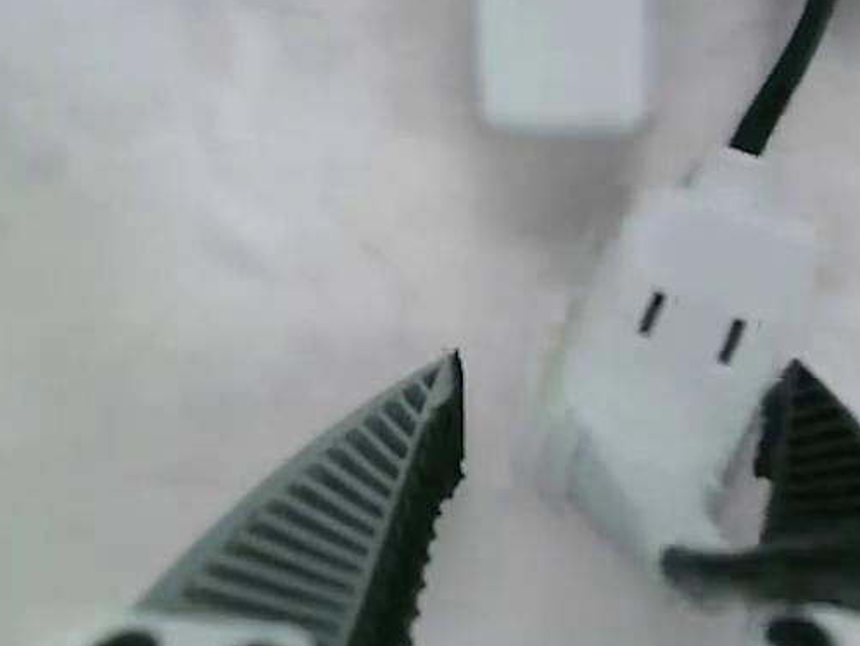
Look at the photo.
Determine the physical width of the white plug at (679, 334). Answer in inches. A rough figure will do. 1 in or so.
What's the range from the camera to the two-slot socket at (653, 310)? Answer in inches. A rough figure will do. Approximately 4 in.
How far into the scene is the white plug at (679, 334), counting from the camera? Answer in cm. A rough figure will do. I'd say 11 cm.
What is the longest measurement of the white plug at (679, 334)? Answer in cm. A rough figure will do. Maybe 6 cm.
